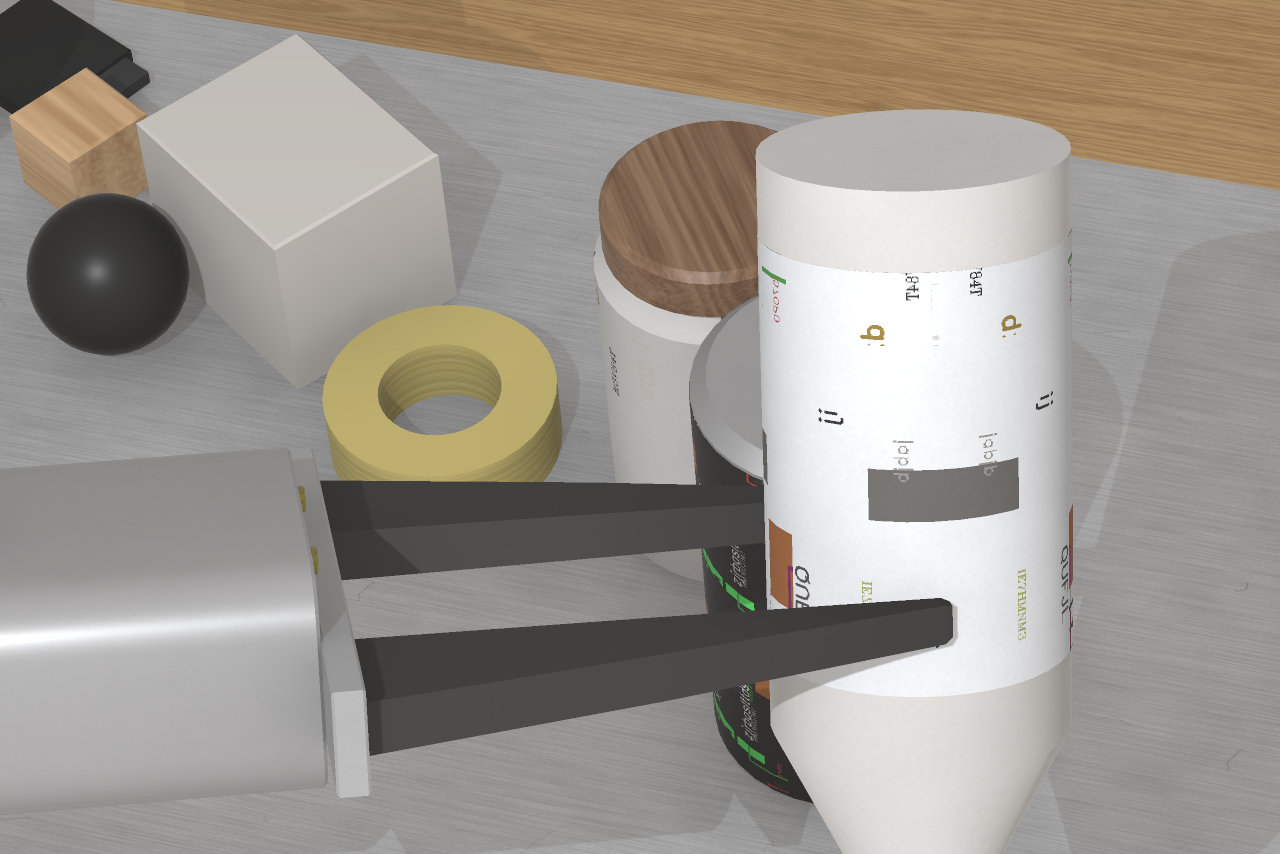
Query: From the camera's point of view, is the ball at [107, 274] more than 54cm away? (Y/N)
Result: Y
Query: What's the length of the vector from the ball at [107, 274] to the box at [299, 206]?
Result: approx. 5.5cm
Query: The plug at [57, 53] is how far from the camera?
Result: approx. 127.5cm
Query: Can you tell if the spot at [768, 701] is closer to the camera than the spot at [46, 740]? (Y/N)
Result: N
